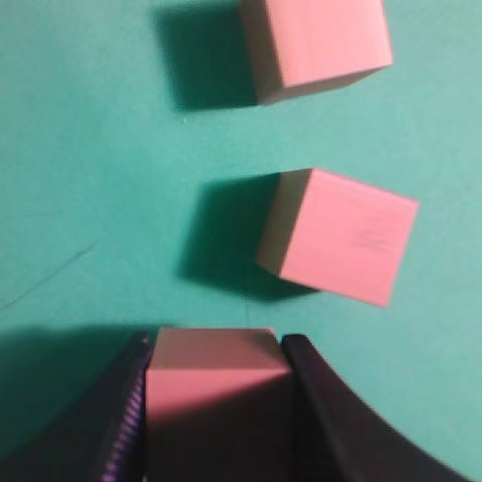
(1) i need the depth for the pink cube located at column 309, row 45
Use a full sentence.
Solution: In camera coordinates, the pink cube located at column 309, row 45 has a depth of 122 mm.
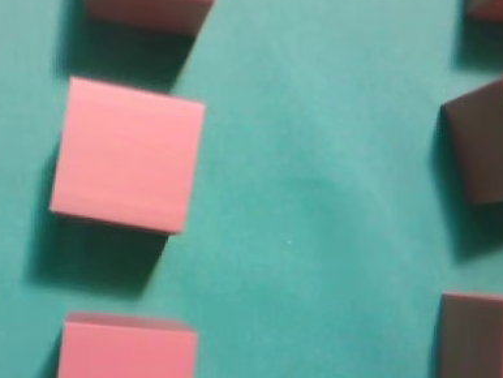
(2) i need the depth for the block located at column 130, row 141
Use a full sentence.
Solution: In camera coordinates, the block located at column 130, row 141 has a depth of 141 mm.
